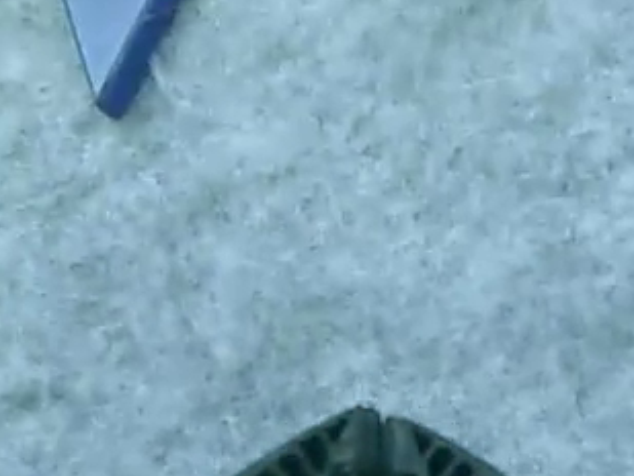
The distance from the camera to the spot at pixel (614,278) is 15.0 centimetres.
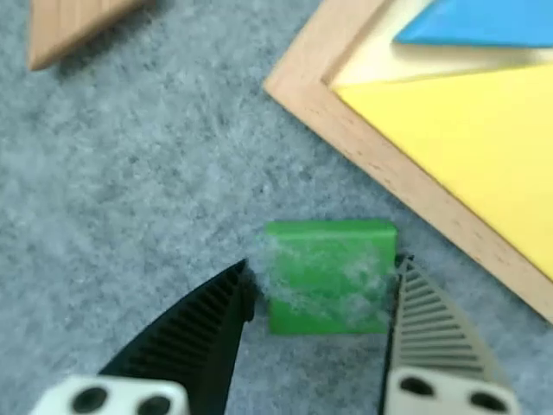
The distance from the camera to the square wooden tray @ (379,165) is 9.5 centimetres.
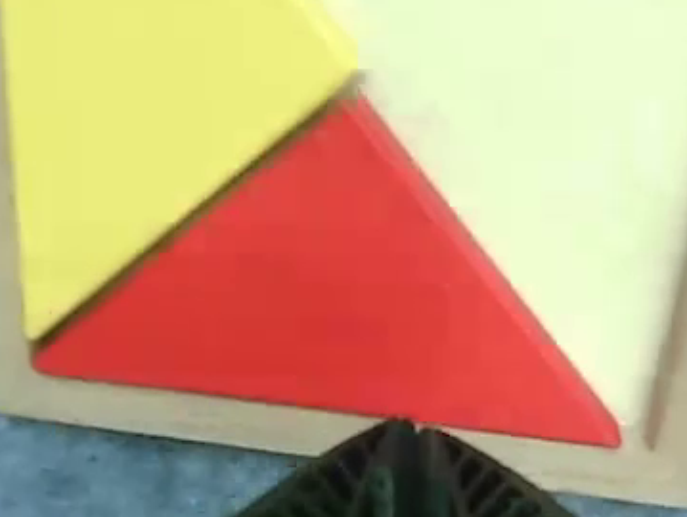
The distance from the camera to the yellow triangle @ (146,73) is 12.3 centimetres.
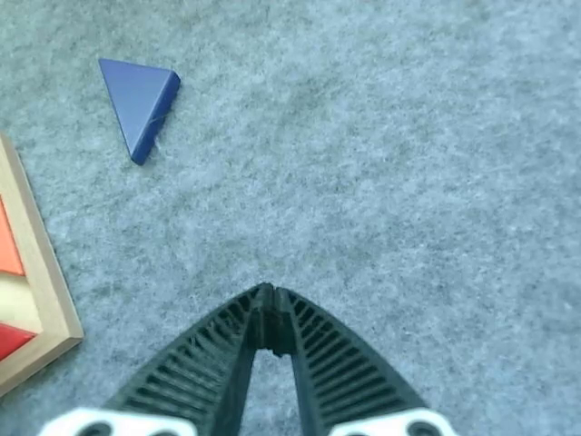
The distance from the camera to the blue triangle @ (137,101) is 19.1 centimetres.
